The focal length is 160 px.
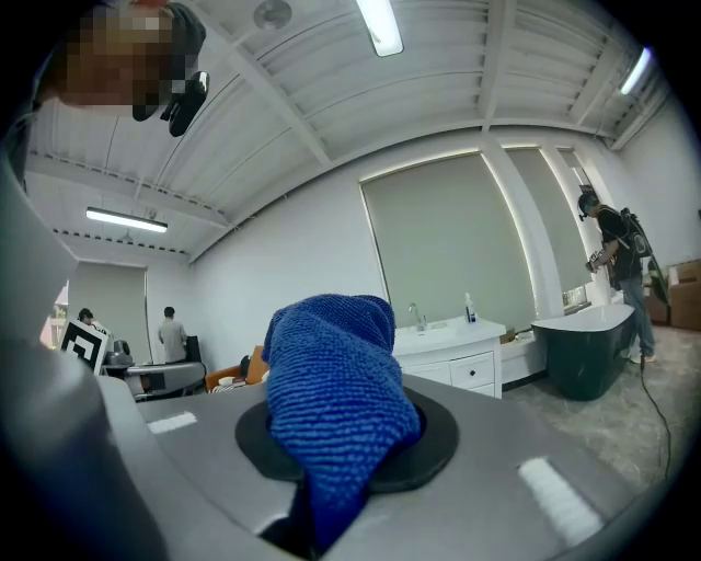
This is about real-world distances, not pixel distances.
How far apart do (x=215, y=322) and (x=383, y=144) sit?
372.7 cm

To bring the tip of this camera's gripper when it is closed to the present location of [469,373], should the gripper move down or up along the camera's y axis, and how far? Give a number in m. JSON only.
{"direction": "down", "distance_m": 0.503}

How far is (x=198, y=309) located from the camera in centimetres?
273.4

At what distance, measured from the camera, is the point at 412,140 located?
4.876ft

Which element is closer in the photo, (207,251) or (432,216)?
(432,216)

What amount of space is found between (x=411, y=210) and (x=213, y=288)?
3436 mm

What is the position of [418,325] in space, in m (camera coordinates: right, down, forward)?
(0.573, 0.359, 1.312)

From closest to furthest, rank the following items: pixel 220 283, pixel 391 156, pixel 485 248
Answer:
pixel 485 248 → pixel 391 156 → pixel 220 283

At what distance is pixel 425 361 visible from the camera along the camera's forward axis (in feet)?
3.023

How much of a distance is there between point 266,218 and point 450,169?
96.50 inches

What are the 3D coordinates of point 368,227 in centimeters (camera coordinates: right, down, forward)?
(18.0, -57.5, 163.4)

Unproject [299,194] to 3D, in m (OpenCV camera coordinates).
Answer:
(-0.670, -1.161, 1.950)

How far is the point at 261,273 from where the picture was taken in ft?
6.858

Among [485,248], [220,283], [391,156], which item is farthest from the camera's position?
[220,283]

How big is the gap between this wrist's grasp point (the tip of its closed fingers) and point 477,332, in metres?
1.089

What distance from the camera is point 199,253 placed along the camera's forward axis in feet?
8.584

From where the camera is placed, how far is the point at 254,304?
2102 millimetres

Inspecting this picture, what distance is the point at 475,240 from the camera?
138.8 cm

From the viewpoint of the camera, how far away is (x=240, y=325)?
2.198m

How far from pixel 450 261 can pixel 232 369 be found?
9.884 feet

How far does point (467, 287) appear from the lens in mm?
1405

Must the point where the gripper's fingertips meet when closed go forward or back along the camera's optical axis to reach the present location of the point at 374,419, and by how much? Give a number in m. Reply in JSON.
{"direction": "back", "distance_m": 0.063}

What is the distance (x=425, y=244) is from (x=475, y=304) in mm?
767

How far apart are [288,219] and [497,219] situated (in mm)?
2424

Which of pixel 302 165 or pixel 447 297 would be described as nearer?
pixel 447 297

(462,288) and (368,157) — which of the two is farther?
(368,157)

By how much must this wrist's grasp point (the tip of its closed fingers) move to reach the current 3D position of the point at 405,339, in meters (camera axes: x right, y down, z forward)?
(0.417, 0.364, 1.060)
